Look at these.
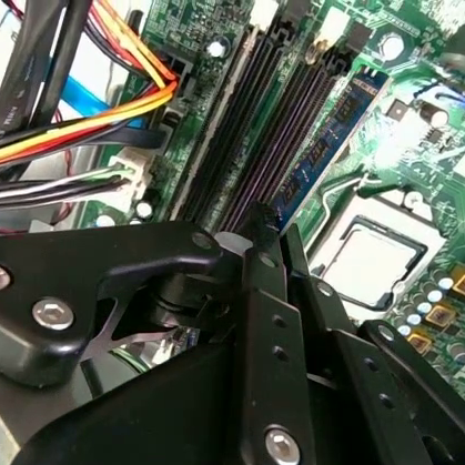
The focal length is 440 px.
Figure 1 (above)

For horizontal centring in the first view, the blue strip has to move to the left.
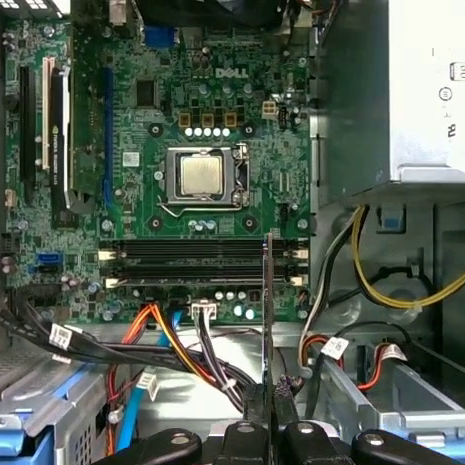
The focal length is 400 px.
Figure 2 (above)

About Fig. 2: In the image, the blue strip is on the left.
